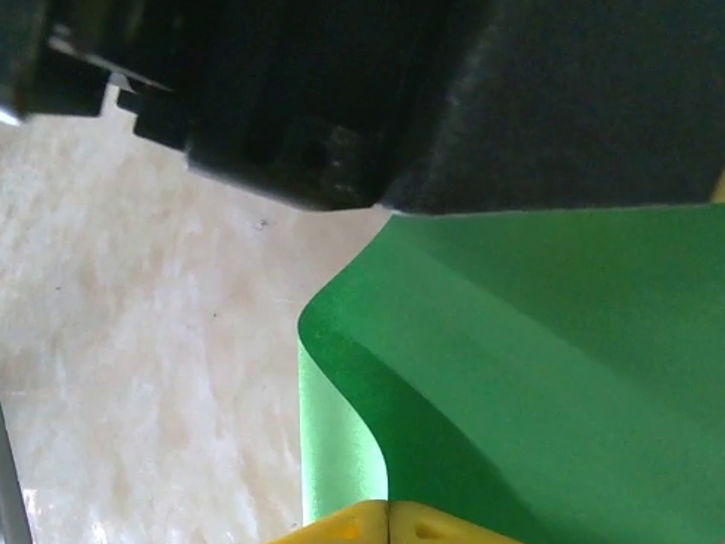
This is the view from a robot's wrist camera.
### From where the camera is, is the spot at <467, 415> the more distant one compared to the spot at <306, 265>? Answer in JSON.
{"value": false}

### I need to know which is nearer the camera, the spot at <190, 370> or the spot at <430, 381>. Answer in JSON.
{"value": "spot at <430, 381>"}

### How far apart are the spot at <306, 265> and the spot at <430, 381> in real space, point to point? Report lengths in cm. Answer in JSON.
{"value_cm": 5.9}

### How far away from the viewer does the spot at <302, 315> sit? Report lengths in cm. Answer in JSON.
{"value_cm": 16.4}

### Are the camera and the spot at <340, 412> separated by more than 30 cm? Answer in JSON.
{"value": false}

